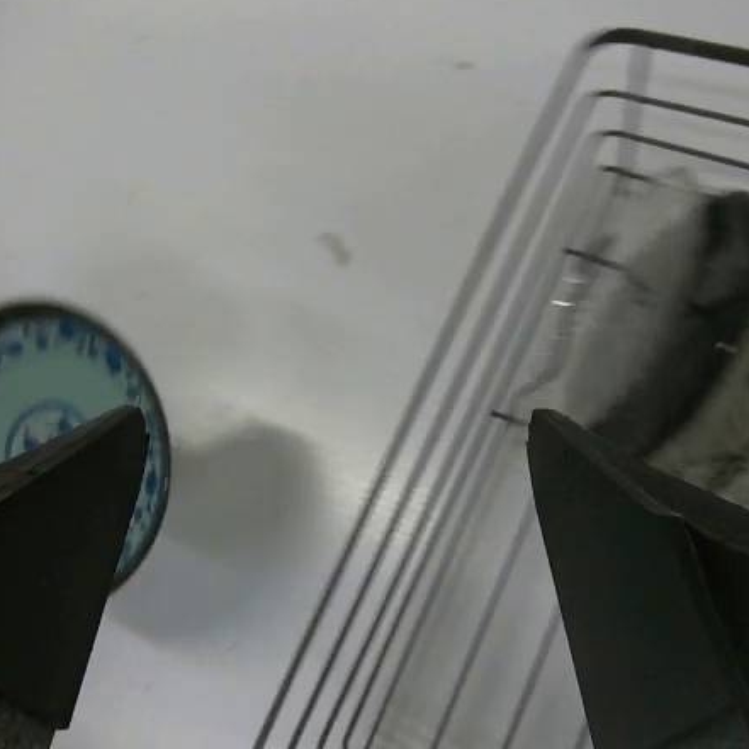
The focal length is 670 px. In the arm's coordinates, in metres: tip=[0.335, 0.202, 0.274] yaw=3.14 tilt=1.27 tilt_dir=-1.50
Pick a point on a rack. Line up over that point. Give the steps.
Rack: pixel (433, 646)
Going straight down, the gripper lands at: (461, 538)
Gap right in the picture ~ -0.018 m
Gap up in the picture ~ -0.057 m
Picture right, in the arm's axes = (cos(yaw), sin(yaw)) = (cos(3.14), sin(3.14)) = (-1.000, 0.002)
Picture up, in the arm's axes = (-sin(yaw), cos(yaw)) = (-0.002, -1.000)
Move = gap right * picture right + gap up * picture up = -0.018 * (-1.000, 0.002) + (-0.057) * (-0.002, -1.000) = (0.018, 0.057) m
Target = tip + move = (0.335, 0.202) + (0.018, 0.057) = (0.353, 0.259) m
Distance to move = sqrt(0.018**2 + 0.057**2) = 0.060 m
Lined up before moving (within 0.02 m)? 0.060 >= 0.02, so no
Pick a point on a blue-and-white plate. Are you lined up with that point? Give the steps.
Blue-and-white plate: pixel (33, 367)
Going straight down, the gripper lands at: (461, 538)
Gap right in the picture ~ -0.193 m
Gap up in the picture ~ 0.072 m
Picture right, in the arm's axes = (cos(yaw), sin(yaw)) = (cos(3.14), sin(3.14)) = (-1.000, 0.002)
Picture up, in the arm's axes = (-sin(yaw), cos(yaw)) = (-0.002, -1.000)
Move = gap right * picture right + gap up * picture up = -0.193 * (-1.000, 0.002) + 0.072 * (-0.002, -1.000) = (0.193, -0.072) m
Target = tip + move = (0.335, 0.202) + (0.193, -0.072) = (0.528, 0.130) m
Distance to move = sqrt(0.193**2 + (-0.072)**2) = 0.206 m
Lined up (within 0.02 m)? 0.206 >= 0.02, so no
